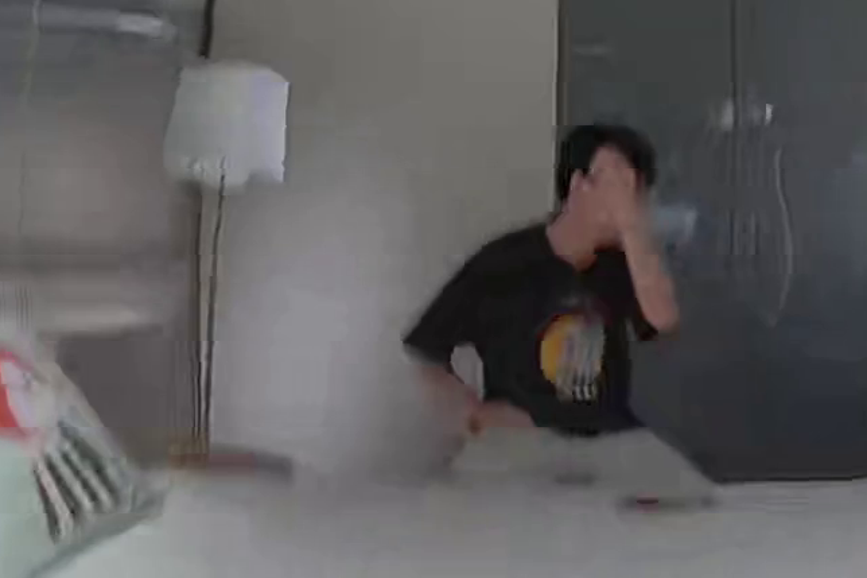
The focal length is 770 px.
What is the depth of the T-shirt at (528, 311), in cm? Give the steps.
Actual size ~ 44.1 cm
Opposite edges: (456, 273), (630, 364)
Size in the image = sqrt((630 - 456)**2 + (364 - 273)**2) = 196 px
Depth = focal length * actual size / size in the image = 770 * 44.1 / 196 = 173.2 cm
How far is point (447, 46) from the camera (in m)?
2.780
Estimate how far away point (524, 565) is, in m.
0.977
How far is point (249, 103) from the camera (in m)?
2.053
